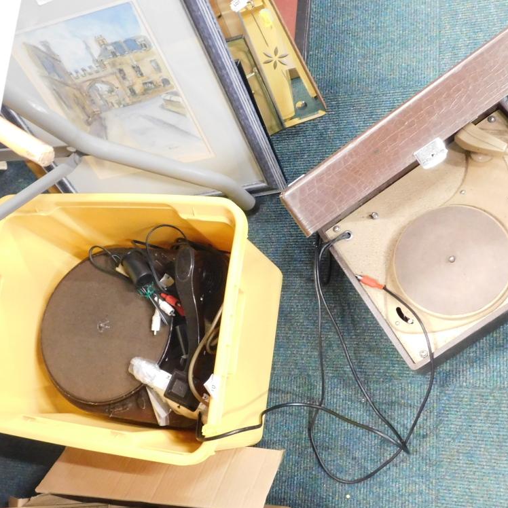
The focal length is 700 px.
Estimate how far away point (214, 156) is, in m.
1.337
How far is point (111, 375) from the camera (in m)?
1.129
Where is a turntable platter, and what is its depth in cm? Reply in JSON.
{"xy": [98, 334], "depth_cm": 115.0}
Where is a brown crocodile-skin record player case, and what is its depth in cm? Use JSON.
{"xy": [398, 163], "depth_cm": 99.2}
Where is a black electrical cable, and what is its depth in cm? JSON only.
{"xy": [312, 406], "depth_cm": 126.7}
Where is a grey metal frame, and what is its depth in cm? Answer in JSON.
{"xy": [102, 152], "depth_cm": 101.6}
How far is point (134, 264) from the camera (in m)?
1.143
